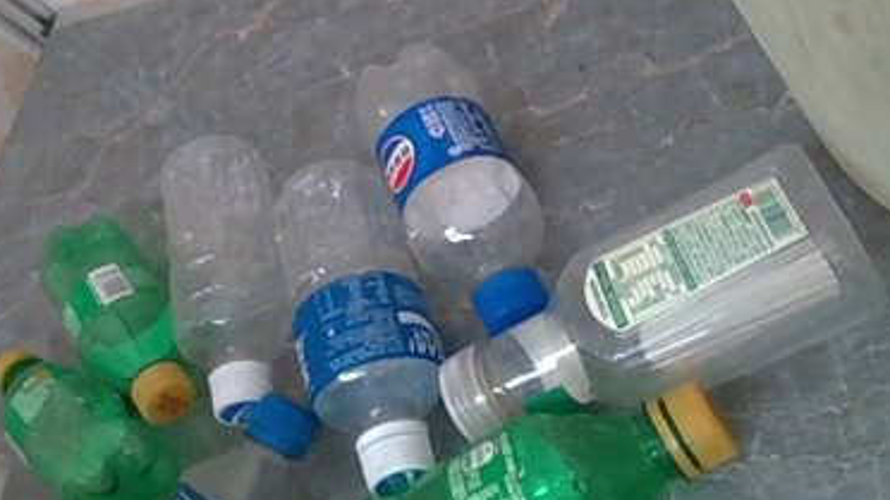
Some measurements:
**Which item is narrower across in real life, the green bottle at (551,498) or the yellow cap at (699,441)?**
The yellow cap

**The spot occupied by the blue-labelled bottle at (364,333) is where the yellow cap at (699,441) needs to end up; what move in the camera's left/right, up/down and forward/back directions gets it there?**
Left: 4.4 in, then up: 1.0 in, then forward: 3.5 in

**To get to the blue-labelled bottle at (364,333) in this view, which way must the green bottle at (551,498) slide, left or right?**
Left

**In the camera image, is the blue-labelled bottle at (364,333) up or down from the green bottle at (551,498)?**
Up

